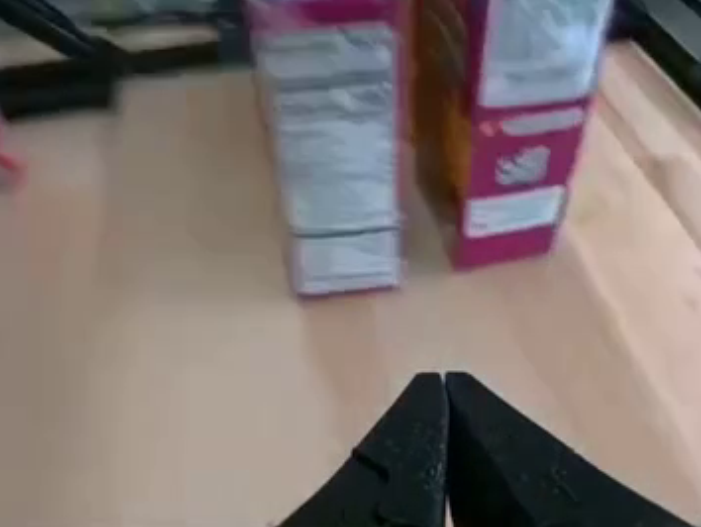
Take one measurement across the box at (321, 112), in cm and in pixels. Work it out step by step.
Real span ≈ 4.3 cm
Endpoints: (264, 112), (406, 112)
Span in pixels = 406 − 264 = 142 px
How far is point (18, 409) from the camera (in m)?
0.389
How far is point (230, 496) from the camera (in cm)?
19.9
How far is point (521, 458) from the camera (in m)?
0.072
